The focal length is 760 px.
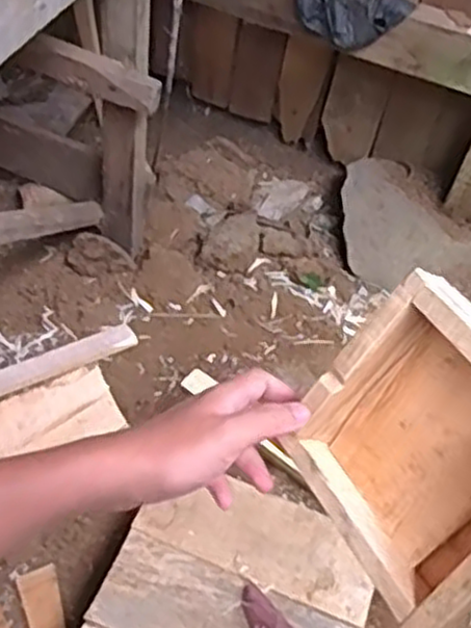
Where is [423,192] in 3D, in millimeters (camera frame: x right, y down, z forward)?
(311, -207, 1290)

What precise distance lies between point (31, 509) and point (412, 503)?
22.9 cm

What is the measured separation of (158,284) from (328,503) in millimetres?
685

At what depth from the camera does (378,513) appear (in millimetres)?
509

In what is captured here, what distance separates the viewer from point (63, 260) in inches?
45.99

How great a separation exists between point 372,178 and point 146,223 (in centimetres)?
38.7

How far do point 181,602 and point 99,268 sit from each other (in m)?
0.552

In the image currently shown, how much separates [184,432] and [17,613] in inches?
19.23

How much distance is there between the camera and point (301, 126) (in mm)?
1370

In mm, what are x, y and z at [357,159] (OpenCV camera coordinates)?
(206, -268, 1306)

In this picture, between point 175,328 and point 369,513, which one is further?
point 175,328

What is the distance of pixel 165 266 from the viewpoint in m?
1.157

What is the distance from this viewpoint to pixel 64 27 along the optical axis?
1.308m

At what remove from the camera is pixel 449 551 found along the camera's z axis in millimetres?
475

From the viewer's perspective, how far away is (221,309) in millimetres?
1114

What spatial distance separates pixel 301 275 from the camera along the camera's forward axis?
1173 millimetres

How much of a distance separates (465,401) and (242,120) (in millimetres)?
1041

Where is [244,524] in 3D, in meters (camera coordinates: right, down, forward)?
(0.007, 0.204, 0.790)

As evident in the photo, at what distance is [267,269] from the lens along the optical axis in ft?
3.881
